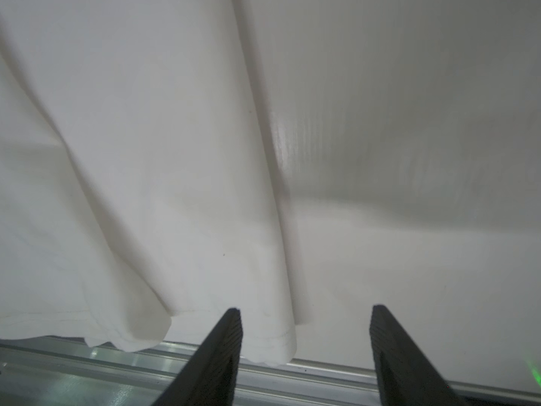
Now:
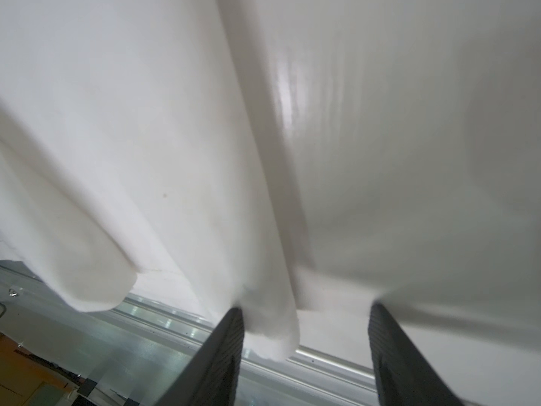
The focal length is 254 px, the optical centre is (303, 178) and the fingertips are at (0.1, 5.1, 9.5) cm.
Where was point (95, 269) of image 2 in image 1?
[144, 315]
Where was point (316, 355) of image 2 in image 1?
[310, 364]
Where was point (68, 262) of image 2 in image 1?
[135, 311]
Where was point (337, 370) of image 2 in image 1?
[330, 375]
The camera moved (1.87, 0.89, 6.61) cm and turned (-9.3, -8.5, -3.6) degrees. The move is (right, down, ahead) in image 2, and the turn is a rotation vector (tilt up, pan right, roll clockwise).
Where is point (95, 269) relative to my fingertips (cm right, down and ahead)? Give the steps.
Match in image 1: (144, 315)
Lens distortion: small
Without the rotation = (144, 315) rotated by (9.3, 8.5, 3.6) degrees = (195, 250)
Disparity in x = 195 − 95 = 100 px
Pixels from centre = 195 − 303 = -108 px
Depth = (focal length × move right − pixels from centre × move ahead) / disparity = (254 × 1.87 − (-108) × 6.61) / 100 = (474.98 − (-713.88)) / 100 = 1188.86 / 100 = 11.9 cm
Right of the camera ≈ -9.8 cm
Down from the camera ≈ 4.0 cm
Offset = (right, down, depth) − fingertips = (-9.8, 4.0, 11.9) − (0.1, 5.1, 9.5) = (-9.9, -1.1, 2.4) cm
Between the fingers? no
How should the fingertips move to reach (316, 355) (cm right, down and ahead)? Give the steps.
Match in image 1: (310, 364)
Lens distortion: small, but non-square pixels can throw off triangulation
Estimated depth ≈ 14.0 cm
Right of the camera ≈ 0.7 cm
Down from the camera ≈ 9.1 cm
Offset = (right, down, depth) − fingertips = (0.7, 9.1, 14.0) − (0.1, 5.1, 9.5) = (0.6, 4.0, 4.5) cm
Between the fingers? no
